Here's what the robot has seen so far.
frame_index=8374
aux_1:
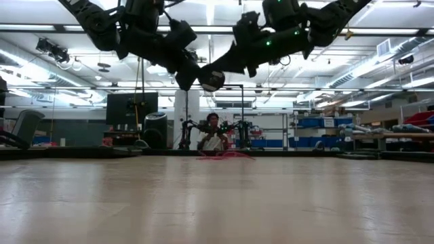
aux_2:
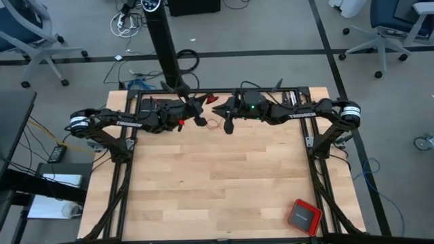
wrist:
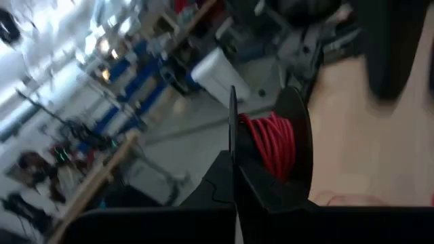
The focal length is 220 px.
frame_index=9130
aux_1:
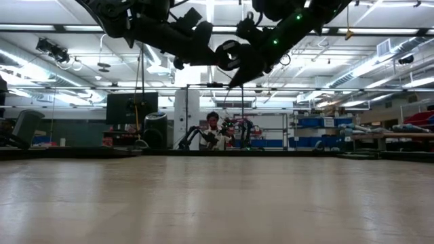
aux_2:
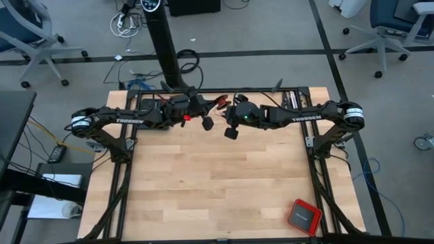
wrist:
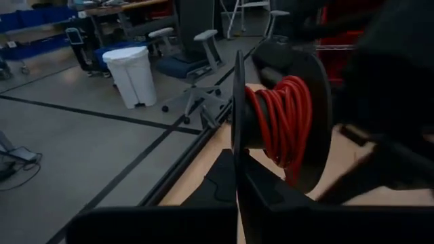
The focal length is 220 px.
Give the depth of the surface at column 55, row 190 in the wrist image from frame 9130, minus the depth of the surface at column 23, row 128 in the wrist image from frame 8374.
-2.05 metres

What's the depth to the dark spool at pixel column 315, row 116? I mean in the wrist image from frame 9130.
0.11 metres

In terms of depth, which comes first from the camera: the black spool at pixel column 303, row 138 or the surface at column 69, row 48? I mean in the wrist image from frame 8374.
the black spool at pixel column 303, row 138

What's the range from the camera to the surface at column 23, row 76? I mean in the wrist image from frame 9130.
4.08 metres

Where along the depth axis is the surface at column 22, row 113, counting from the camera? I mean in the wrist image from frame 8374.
3.60 metres

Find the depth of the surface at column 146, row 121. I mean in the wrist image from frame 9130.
2.18 metres

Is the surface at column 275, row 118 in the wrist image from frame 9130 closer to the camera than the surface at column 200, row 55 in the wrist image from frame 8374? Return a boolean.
true

